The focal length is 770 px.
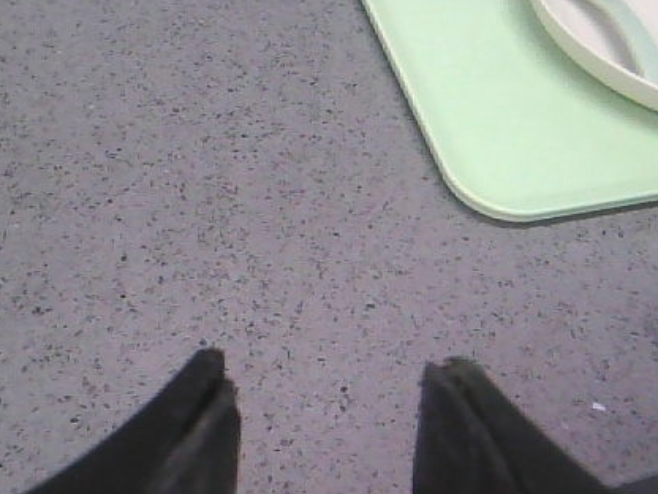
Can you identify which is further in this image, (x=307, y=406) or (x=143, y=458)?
(x=307, y=406)

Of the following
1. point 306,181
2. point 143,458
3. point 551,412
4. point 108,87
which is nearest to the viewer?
point 143,458

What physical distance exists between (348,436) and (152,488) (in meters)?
0.226

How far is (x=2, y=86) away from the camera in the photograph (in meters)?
0.393

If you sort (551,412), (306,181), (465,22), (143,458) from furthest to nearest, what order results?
(465,22) > (306,181) > (551,412) > (143,458)

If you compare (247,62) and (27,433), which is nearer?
(27,433)

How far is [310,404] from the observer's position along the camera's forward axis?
1.002 feet

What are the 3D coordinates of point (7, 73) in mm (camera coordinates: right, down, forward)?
(-164, -88, 399)

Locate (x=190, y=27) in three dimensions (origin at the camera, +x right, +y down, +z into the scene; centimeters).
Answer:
(-7.7, -12.2, 43.3)

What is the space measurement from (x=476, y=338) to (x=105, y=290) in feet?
0.518

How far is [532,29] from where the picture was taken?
0.457 metres

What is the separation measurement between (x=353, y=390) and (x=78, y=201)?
152 millimetres

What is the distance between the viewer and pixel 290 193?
0.368 metres

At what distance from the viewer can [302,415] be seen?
0.302 m

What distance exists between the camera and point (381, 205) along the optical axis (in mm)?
369

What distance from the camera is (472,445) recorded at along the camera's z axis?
0.095 m

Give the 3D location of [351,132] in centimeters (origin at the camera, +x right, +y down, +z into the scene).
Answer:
(1.2, -5.9, 39.6)

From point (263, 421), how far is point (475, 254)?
0.414ft

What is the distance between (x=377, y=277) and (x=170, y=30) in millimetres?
194

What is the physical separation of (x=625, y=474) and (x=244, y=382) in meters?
0.151

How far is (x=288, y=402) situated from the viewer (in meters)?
0.305

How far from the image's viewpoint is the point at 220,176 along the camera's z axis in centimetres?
37.1

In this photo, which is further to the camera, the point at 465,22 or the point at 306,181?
the point at 465,22
